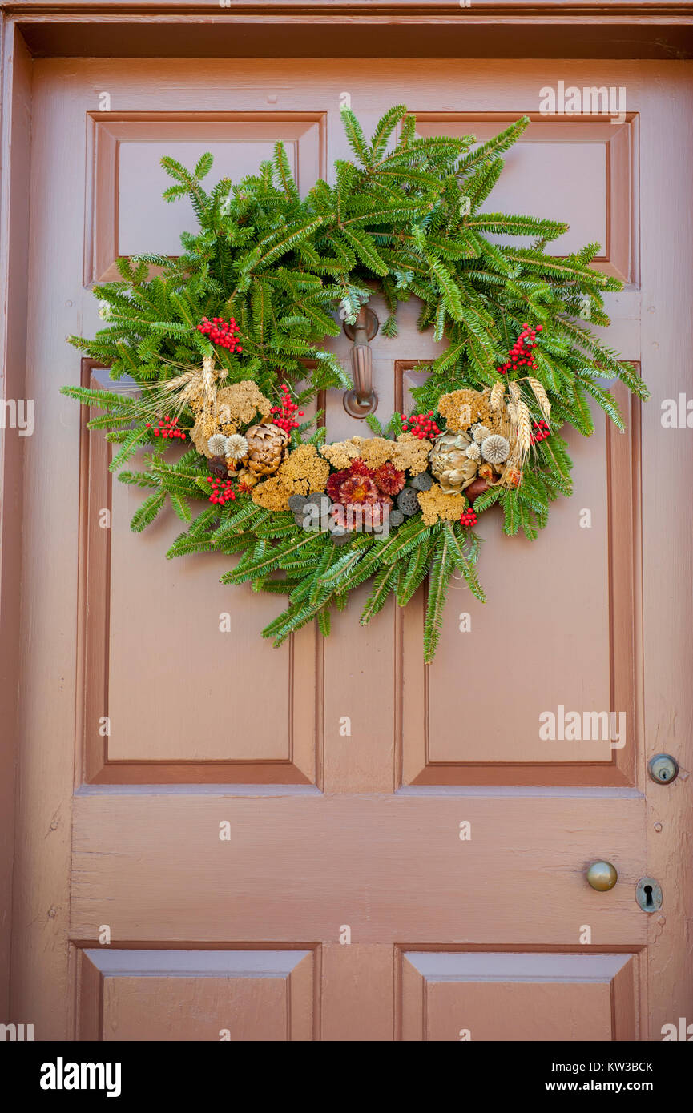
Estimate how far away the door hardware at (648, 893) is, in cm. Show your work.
Endpoints: (648, 877), (648, 913)
Real size ≈ 6.3 cm
Apparent size = 913 - 877 = 36 px
Focal length ≈ 760 px
Depth = focal length · real size / apparent size = 760 · 6.3 / 36 = 133.0 cm
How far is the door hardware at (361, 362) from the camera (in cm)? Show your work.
Endpoints: (362, 305), (362, 419)
Real size ≈ 19.5 cm
Apparent size = 419 - 305 = 114 px
Depth = focal length · real size / apparent size = 760 · 19.5 / 114 = 130.0 cm
